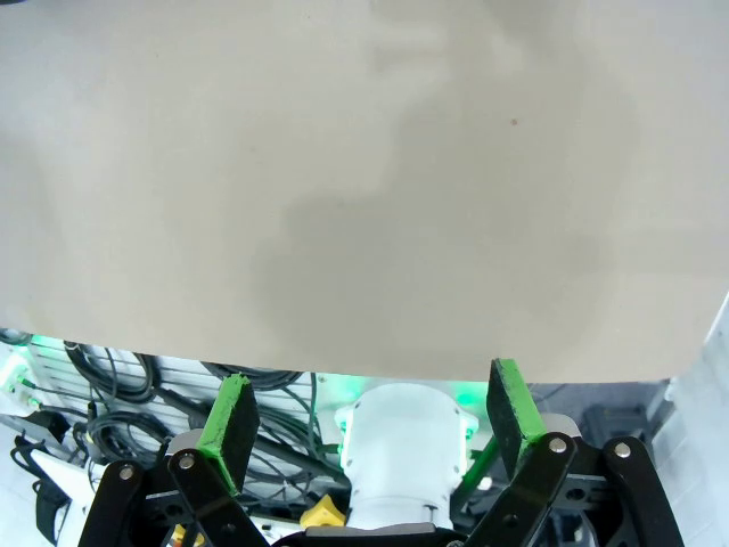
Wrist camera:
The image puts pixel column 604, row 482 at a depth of 3.2 inches.
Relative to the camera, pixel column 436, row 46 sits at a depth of 6.6 inches.
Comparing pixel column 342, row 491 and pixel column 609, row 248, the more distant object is pixel column 342, row 491.
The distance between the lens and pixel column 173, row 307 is 11.1 inches.
